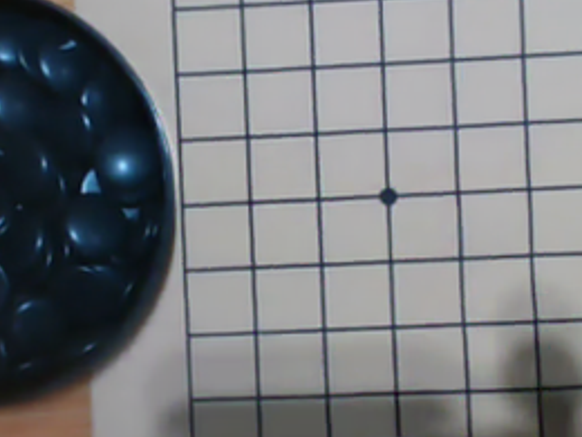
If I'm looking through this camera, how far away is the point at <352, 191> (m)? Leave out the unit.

0.353

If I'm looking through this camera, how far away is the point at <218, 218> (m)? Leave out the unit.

0.351

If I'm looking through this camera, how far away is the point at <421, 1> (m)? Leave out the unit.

0.355

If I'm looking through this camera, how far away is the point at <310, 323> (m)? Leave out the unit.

0.352

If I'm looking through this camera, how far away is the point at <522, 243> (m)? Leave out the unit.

0.357

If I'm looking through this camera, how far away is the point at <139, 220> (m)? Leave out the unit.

0.310

